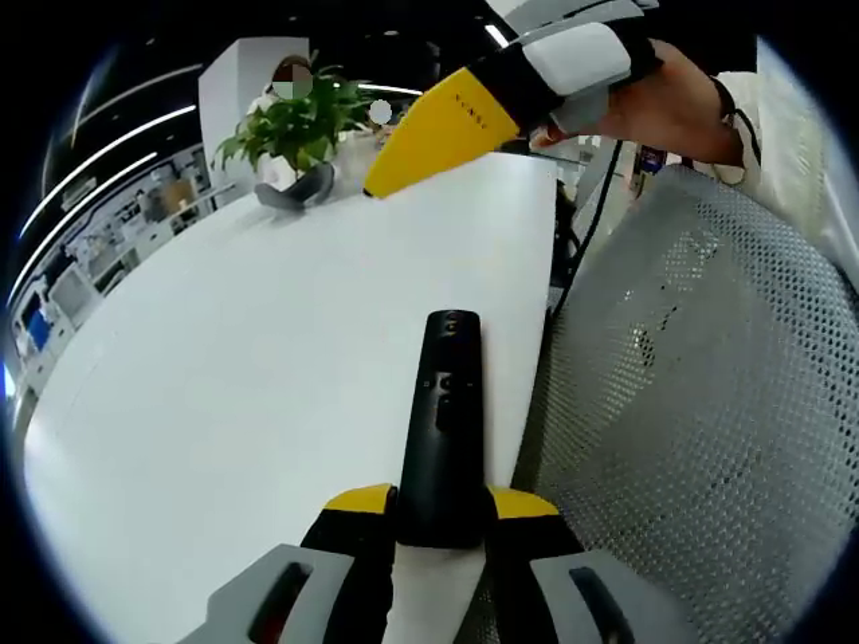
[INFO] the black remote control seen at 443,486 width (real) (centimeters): 3.4
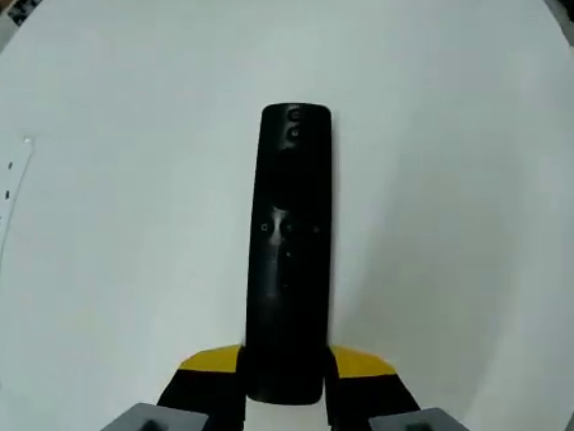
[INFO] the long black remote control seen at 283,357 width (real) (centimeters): 3.6
